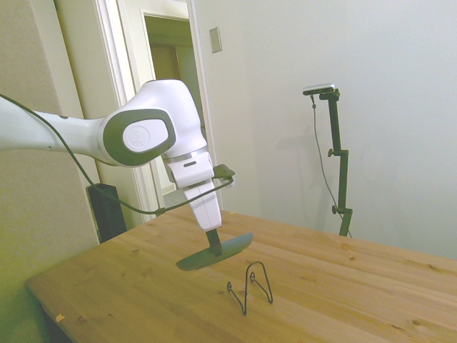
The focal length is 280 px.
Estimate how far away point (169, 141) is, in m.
0.435
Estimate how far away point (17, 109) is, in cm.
41.1
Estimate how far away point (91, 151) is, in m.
0.489
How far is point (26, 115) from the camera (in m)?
0.423
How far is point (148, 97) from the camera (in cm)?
43.7
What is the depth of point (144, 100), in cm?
43.3
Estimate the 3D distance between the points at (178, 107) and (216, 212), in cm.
18.0
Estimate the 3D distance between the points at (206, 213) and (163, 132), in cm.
14.1
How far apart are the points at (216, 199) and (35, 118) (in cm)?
31.0
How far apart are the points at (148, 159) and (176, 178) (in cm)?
5.1
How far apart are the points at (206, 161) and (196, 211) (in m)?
0.083
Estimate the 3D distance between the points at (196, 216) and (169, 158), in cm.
11.3
